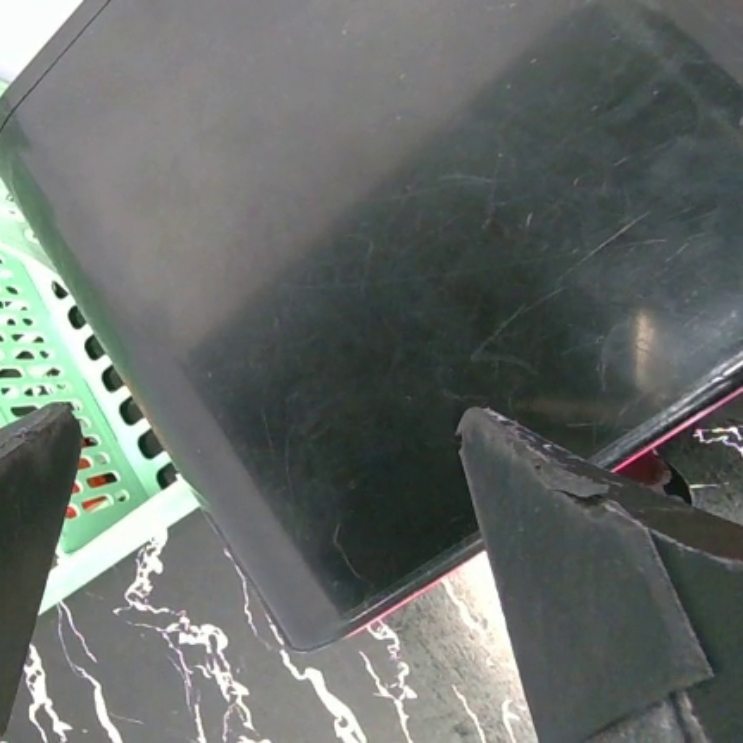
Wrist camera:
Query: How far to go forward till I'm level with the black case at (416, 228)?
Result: 4.2 centimeters
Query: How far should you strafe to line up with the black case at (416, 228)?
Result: 3.4 centimeters right
